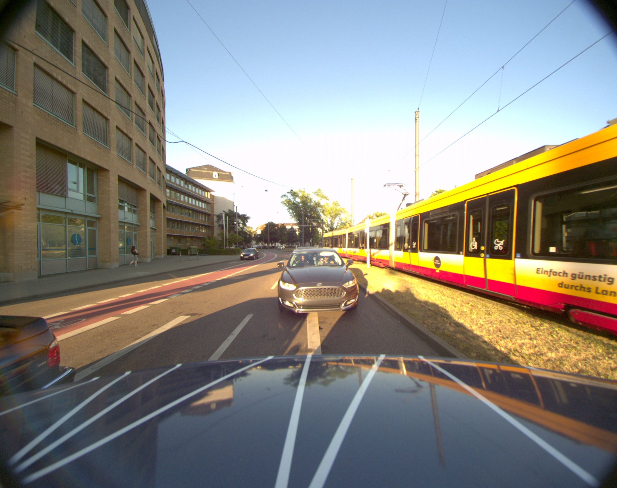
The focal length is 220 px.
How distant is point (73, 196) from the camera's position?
48.3 ft

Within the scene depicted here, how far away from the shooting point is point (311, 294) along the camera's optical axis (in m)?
4.23

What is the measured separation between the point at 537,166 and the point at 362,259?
42.9ft

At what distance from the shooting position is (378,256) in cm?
1354

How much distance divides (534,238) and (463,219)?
2.32m

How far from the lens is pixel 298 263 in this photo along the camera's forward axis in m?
6.59

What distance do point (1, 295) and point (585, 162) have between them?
1640cm

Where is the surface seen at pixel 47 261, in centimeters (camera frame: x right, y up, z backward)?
(-1393, -78, -1149)

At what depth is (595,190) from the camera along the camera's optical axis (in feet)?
10.7

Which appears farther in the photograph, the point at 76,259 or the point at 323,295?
the point at 76,259

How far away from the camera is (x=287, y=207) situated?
68353mm

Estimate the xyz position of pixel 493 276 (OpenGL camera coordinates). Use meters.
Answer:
(4.32, -0.70, -5.11)

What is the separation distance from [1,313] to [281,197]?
6375 centimetres

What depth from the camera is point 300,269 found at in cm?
666

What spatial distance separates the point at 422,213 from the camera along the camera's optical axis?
8.50m

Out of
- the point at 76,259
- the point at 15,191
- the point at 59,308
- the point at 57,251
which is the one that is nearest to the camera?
the point at 59,308

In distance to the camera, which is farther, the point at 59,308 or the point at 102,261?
the point at 102,261

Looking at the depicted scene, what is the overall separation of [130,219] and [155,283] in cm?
1187

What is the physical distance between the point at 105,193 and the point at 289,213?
5442cm

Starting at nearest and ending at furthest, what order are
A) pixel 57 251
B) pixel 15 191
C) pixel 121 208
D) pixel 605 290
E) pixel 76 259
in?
pixel 605 290 < pixel 15 191 < pixel 57 251 < pixel 76 259 < pixel 121 208

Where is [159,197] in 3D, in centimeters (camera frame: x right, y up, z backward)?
(-1690, 552, -2443)

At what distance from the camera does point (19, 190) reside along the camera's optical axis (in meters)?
9.63

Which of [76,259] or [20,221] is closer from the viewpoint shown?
[20,221]
